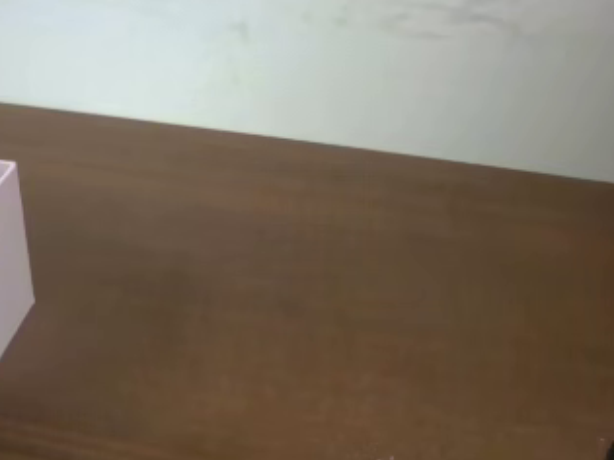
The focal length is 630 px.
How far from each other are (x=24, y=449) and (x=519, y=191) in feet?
1.527

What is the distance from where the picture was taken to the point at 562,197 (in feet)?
1.939

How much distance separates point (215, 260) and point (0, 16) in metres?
0.338

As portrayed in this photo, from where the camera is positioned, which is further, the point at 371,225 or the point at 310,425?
the point at 371,225

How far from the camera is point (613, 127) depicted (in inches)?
23.93

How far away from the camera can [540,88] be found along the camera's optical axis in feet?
1.939

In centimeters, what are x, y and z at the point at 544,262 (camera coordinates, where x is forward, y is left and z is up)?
(48.7, -17.5, -2.4)

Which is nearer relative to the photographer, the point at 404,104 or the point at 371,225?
the point at 371,225

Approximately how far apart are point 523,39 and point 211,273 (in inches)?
13.78

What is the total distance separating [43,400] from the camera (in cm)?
30.1

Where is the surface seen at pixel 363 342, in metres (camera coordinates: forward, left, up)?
(0.378, -0.033, -0.067)

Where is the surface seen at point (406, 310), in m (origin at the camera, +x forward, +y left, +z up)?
(0.411, -0.063, -0.052)

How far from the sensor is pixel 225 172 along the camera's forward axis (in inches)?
21.37

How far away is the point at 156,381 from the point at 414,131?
38.1cm

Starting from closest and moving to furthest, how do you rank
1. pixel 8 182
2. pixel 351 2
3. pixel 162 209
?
pixel 8 182 → pixel 162 209 → pixel 351 2

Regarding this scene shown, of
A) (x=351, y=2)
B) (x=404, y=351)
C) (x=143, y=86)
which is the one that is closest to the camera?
(x=404, y=351)

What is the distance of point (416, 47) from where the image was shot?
57.5 cm

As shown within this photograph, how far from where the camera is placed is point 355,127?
61.3cm

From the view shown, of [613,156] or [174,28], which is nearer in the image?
[174,28]

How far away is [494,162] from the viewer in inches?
24.74

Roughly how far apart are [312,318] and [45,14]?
1.277ft

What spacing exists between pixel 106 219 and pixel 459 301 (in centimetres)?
25.4

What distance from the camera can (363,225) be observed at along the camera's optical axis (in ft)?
1.625
